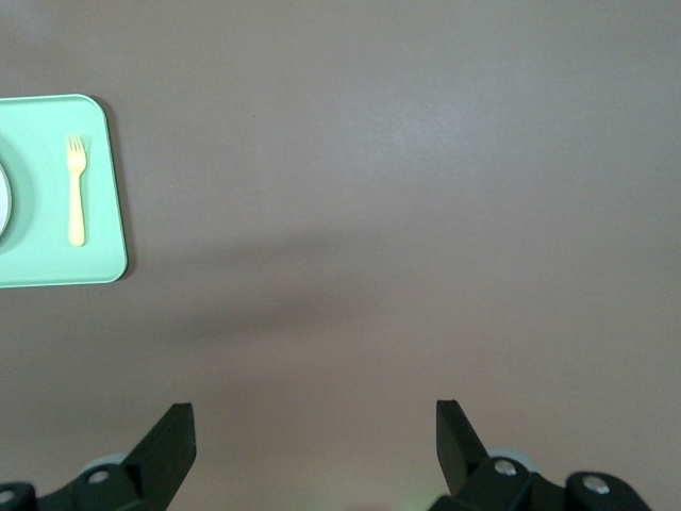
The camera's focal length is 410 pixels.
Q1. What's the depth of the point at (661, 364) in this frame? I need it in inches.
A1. 24.3 in

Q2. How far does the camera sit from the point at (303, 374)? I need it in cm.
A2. 63.7 cm

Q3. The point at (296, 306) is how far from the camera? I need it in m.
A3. 0.617 m

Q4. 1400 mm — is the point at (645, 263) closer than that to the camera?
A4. yep

